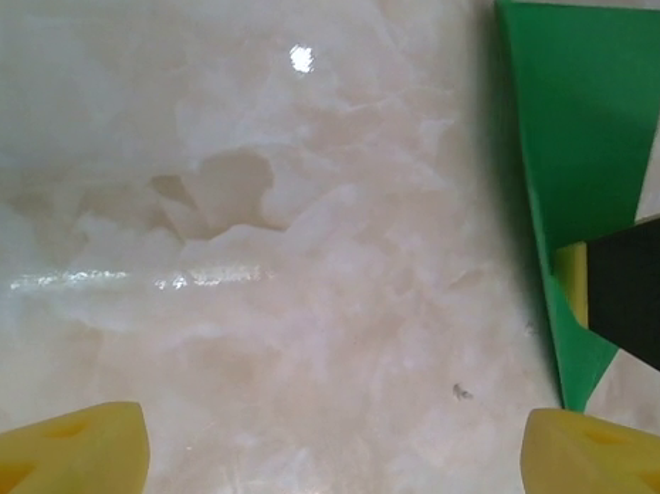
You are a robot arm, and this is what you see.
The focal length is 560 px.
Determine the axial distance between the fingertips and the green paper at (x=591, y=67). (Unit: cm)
About 18.8 cm
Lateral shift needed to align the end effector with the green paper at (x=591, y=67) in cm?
11.5 cm right
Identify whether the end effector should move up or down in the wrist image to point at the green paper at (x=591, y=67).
Up
